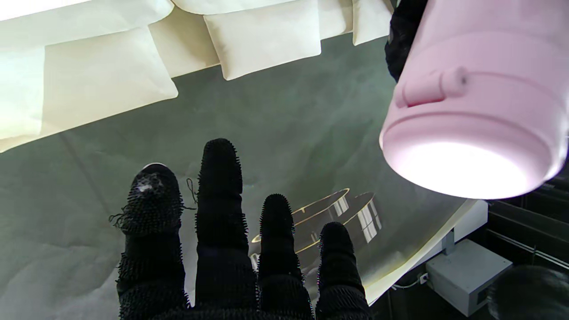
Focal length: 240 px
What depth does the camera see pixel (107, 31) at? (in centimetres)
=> Somewhere near 45.6 centimetres.
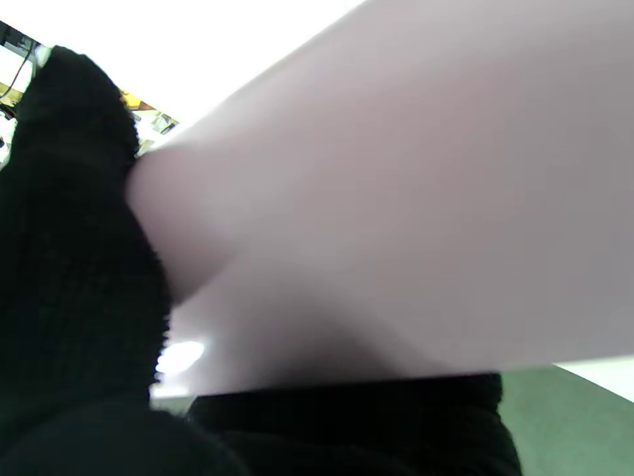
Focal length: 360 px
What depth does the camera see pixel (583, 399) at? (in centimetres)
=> Somewhere near 46.2 centimetres.
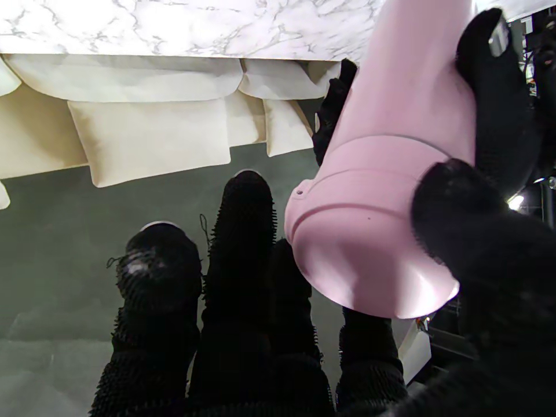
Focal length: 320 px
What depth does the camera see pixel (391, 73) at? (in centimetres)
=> Somewhere near 13.1 centimetres.
